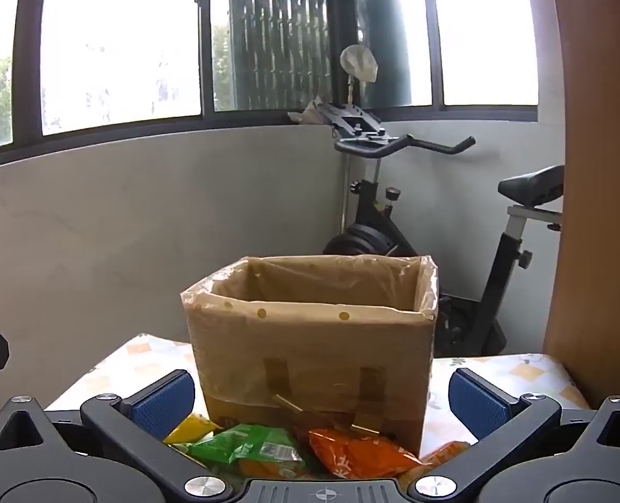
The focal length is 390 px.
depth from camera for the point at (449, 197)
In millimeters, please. about 1483 mm
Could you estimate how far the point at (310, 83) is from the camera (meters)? about 1.915 m
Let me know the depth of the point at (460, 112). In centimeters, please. about 147.9 cm
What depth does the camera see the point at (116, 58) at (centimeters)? about 127.6 cm
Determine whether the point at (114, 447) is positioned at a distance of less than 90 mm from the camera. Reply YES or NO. YES
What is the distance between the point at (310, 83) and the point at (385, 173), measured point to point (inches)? about 25.5 in
